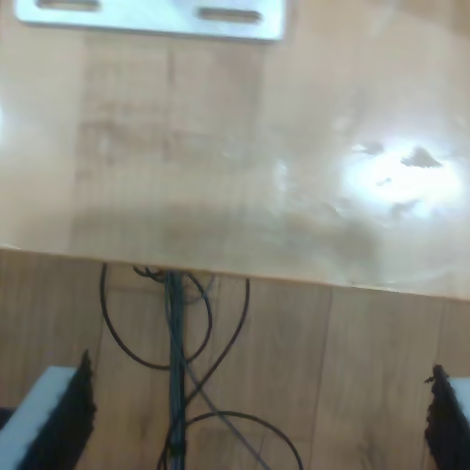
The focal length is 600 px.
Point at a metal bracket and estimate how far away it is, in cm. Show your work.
Pixel: (150, 18)
Endpoints: (17, 19), (285, 19)
Size in the image = 285 - 17 = 268 px
Real size ≈ 13.0 cm
Distance = focal length * real size / size in the image = 600 * 13.0 / 268 = 29.1 cm
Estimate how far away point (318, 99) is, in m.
0.299
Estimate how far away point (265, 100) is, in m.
0.300
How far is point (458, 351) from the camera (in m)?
1.081
